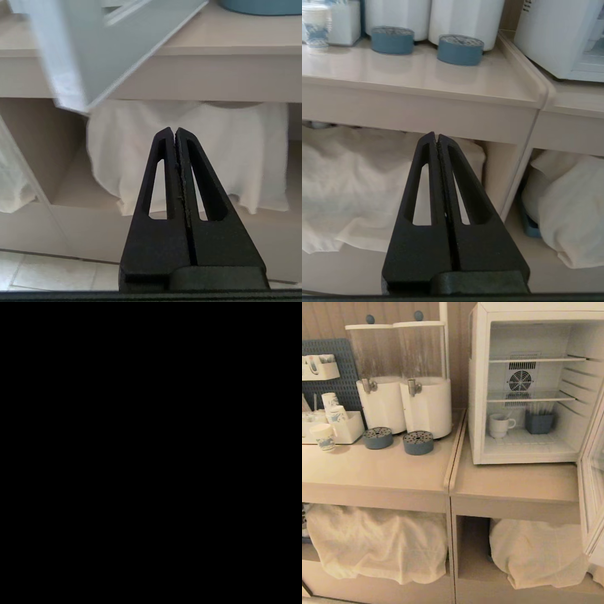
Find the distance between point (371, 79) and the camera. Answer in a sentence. Point (371, 79) sits about 53.8 cm away.
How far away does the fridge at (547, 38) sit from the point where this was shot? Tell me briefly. 71.9 cm or so.
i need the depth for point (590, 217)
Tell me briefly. Roughly 85.3 cm.
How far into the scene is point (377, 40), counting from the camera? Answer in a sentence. That's 69.9 cm.
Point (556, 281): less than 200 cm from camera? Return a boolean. true
